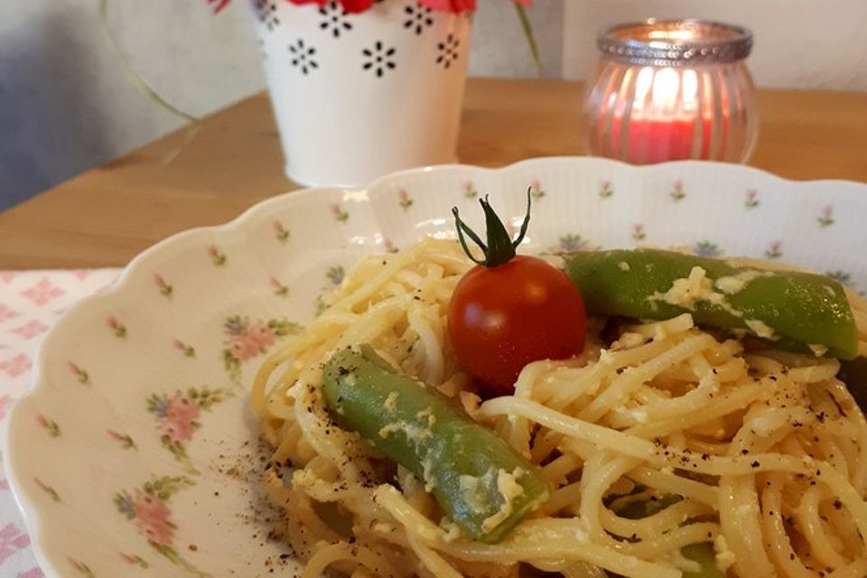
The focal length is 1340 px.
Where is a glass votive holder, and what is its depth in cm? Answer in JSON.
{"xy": [671, 94], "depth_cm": 51.1}
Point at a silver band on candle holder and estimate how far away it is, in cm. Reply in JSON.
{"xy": [675, 42], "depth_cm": 49.7}
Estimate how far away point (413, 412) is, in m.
0.33
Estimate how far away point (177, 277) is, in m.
0.41
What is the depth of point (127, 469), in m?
0.34
